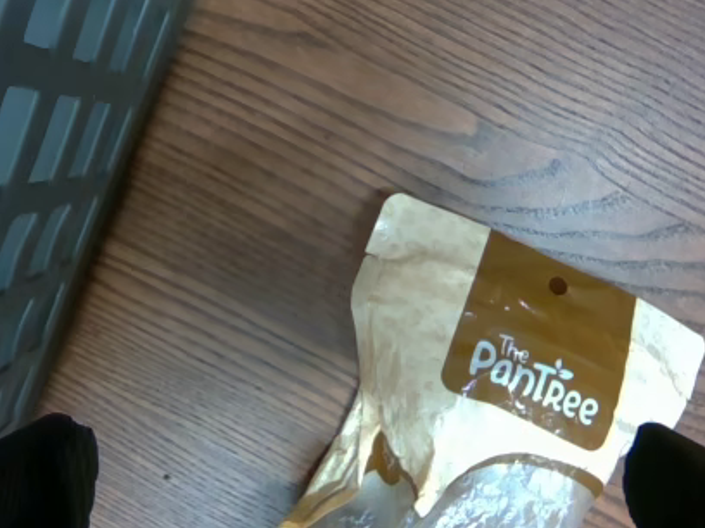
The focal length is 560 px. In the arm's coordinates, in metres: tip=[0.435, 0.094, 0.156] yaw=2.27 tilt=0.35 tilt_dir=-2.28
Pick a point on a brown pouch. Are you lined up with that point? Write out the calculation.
Brown pouch: pixel (522, 361)
Where the gripper would land: (369, 299)
Gap right in the picture ≈ 0.059 m
Gap up in the picture ≈ -0.020 m
Picture right, in the arm's axes = (cos(yaw), sin(yaw)) = (cos(2.27), sin(2.27)) = (-0.644, 0.765)
Picture up, in the arm's axes = (-sin(yaw), cos(yaw)) = (-0.765, -0.644)
Move = gap right × picture right + gap up × picture up = 0.059 × (-0.644, 0.765) + (-0.020) × (-0.765, -0.644) = (-0.023, 0.058) m
Goal = tip + move = (0.435, 0.094) + (-0.023, 0.058) = (0.412, 0.152) m
Length of the move = √((-0.023)² + 0.058²) = 0.062 m
Lined up (within 0.02 m)? 0.062 ≥ 0.02, so no
